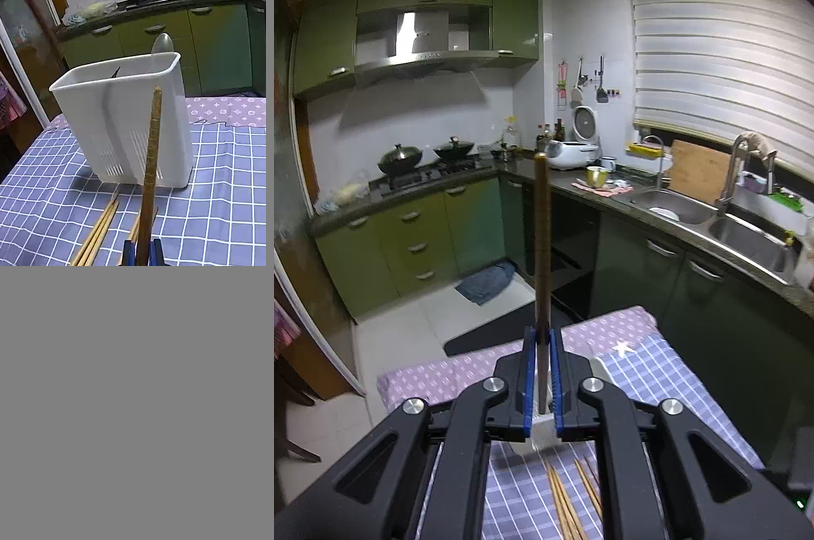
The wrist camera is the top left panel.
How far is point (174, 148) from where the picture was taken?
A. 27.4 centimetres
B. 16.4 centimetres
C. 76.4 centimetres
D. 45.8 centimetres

A

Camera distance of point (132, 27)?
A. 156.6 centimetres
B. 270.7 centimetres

A

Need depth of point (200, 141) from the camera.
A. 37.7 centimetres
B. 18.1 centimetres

A

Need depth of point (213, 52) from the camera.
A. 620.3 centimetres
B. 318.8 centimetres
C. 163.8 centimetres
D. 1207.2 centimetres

C

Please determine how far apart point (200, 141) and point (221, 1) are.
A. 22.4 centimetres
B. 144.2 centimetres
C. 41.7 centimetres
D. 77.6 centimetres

B

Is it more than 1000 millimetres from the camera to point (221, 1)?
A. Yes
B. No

A

